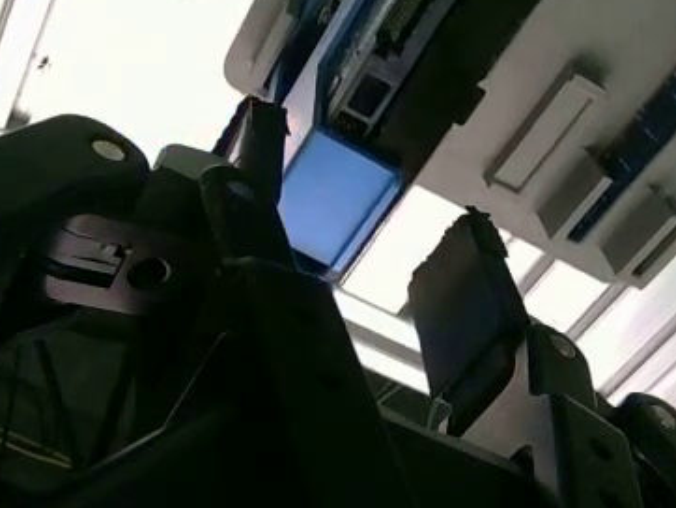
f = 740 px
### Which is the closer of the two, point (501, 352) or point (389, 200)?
point (501, 352)

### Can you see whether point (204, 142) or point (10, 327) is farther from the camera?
point (204, 142)

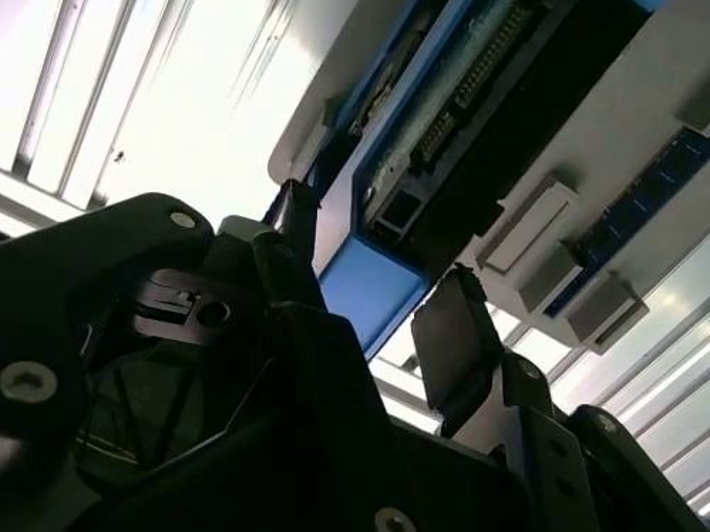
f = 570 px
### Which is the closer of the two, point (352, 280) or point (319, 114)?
point (352, 280)

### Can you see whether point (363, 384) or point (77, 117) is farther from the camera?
point (77, 117)

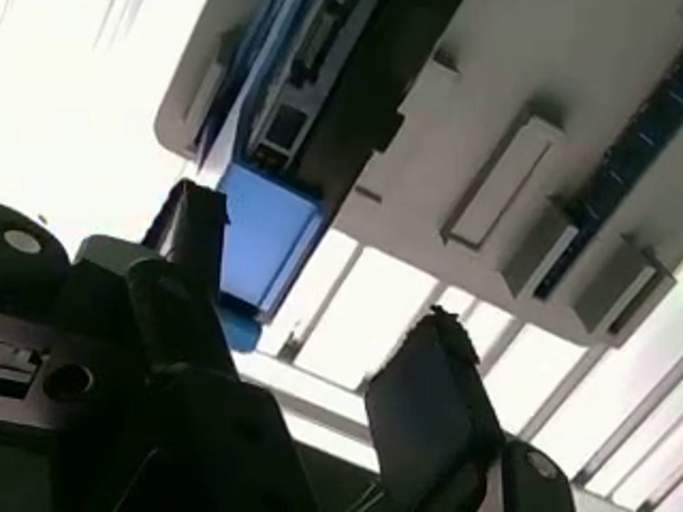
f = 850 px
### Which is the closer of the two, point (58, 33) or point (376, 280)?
point (58, 33)

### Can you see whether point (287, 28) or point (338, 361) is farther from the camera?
point (338, 361)

